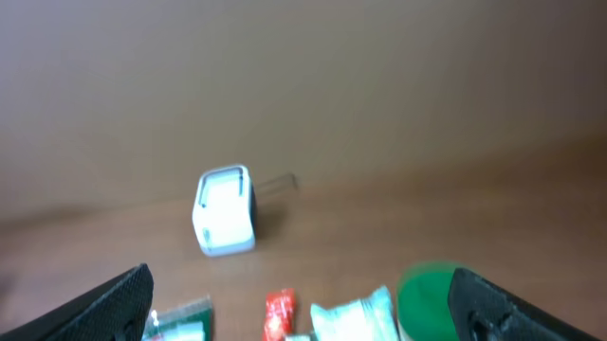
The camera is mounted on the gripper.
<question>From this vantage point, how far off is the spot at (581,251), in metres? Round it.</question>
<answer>0.32 m.</answer>
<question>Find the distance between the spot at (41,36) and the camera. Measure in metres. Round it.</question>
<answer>Roughly 0.57 m.</answer>
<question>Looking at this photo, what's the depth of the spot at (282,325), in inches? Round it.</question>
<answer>Around 12 in.</answer>
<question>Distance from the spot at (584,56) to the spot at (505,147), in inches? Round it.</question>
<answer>Looks like 7 in.</answer>
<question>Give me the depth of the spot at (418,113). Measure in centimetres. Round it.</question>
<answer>Maybe 57 cm.</answer>
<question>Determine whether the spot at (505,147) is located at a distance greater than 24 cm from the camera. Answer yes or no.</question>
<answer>yes</answer>
